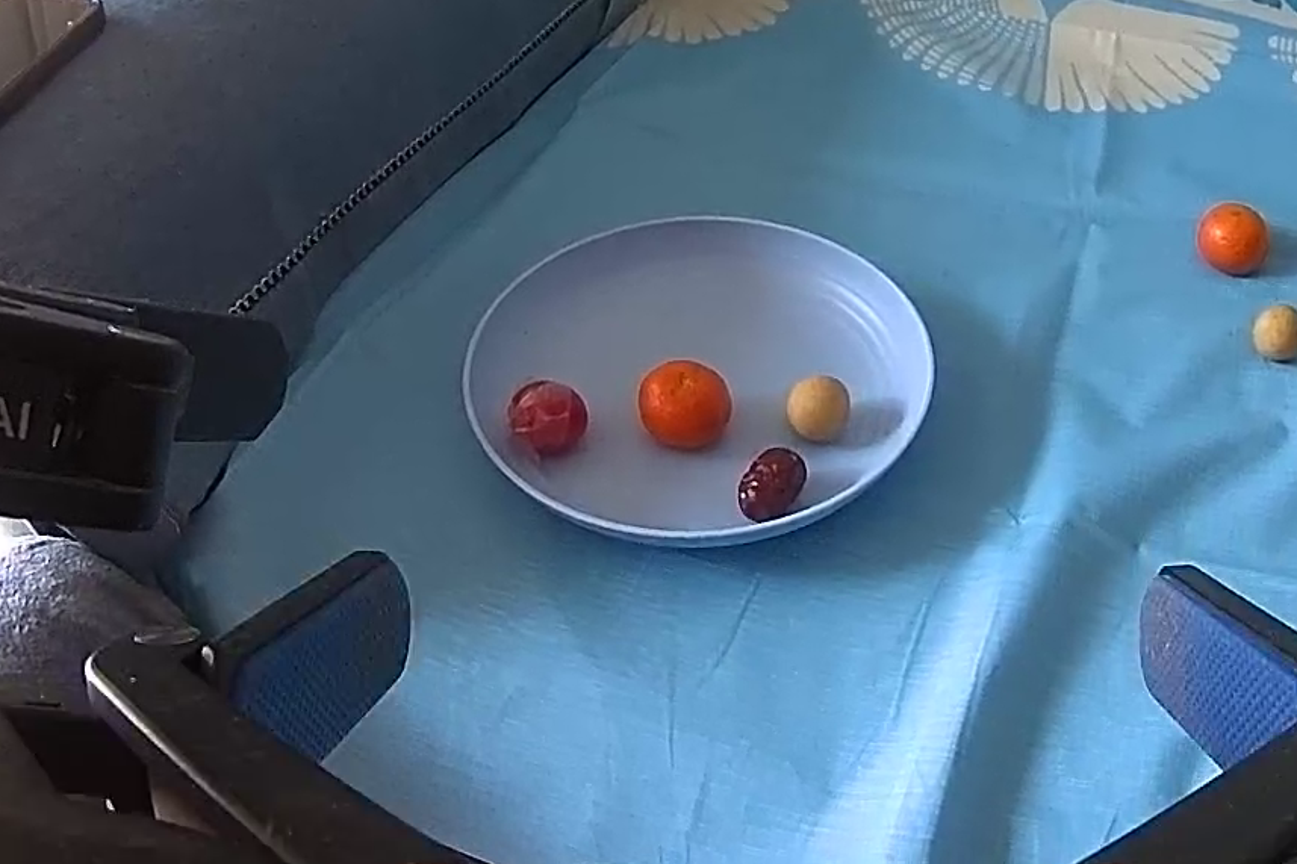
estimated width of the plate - 20 centimetres
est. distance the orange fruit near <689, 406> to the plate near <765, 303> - 9 centimetres
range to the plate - 53 centimetres
